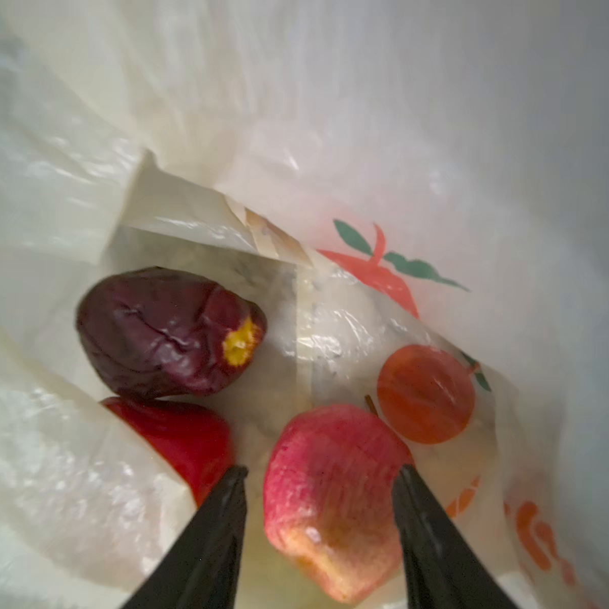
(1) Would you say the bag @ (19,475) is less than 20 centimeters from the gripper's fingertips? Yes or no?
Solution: yes
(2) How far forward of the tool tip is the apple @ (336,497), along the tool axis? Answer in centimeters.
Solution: about 1.0 centimeters
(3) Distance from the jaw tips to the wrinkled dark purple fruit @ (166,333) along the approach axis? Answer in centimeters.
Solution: about 5.1 centimeters
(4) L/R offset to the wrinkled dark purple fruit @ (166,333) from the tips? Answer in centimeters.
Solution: 6.2 centimeters left
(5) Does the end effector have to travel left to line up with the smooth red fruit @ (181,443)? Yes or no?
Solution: yes
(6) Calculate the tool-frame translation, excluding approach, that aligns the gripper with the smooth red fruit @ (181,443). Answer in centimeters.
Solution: 5.8 centimeters left; 2.3 centimeters down
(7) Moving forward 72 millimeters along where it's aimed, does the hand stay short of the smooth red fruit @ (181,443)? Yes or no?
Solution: no
